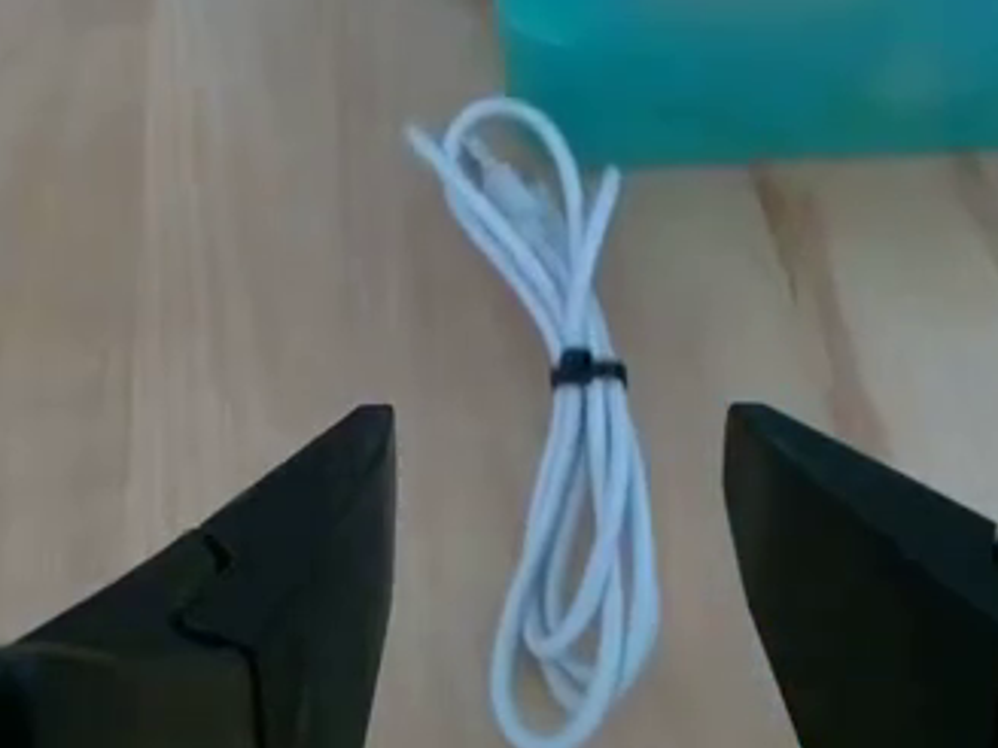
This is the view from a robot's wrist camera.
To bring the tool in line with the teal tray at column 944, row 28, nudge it right.
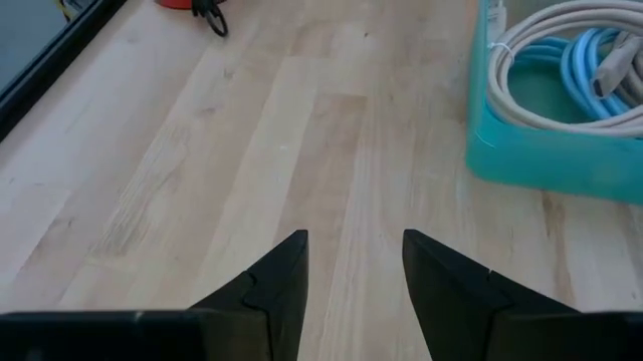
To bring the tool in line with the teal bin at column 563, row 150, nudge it right.
